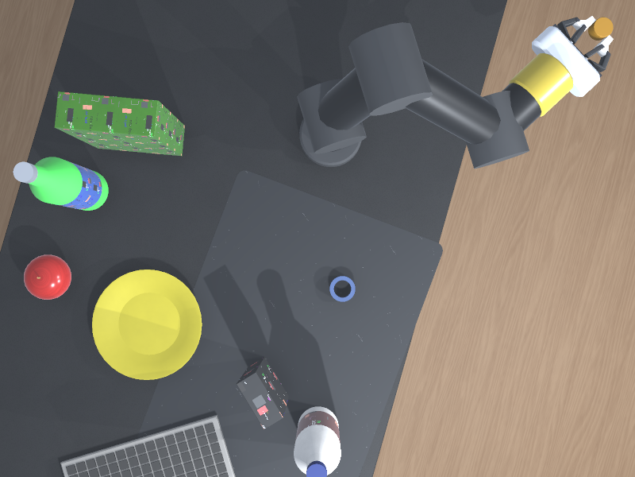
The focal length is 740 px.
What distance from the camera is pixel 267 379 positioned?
49.85 inches

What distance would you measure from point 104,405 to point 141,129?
54.3 centimetres

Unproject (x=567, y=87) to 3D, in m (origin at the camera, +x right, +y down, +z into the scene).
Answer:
(0.378, -0.228, 1.123)

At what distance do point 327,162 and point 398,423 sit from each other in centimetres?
108.4

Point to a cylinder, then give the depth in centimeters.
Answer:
[600,29], 113.7 centimeters

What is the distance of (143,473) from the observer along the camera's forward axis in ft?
4.47

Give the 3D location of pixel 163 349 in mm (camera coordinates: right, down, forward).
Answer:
(-286, 206, 1380)

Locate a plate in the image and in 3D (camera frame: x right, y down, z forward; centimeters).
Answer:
[147,324], at (-31.7, 16.1, 138.1)

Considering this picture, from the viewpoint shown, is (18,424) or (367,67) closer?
(367,67)

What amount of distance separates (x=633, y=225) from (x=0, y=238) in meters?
1.87

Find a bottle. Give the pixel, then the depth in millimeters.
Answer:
(317,442), 1162 millimeters

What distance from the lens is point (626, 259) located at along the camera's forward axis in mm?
2178

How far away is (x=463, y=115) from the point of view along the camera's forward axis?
1053 mm

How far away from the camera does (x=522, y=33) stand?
2198 millimetres

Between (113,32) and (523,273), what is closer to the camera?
(113,32)

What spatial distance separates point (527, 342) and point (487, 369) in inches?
5.55

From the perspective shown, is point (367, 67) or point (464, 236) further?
point (464, 236)

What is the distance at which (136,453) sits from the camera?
53.75 inches

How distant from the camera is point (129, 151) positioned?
54.89 inches

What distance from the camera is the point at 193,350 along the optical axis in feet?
4.46
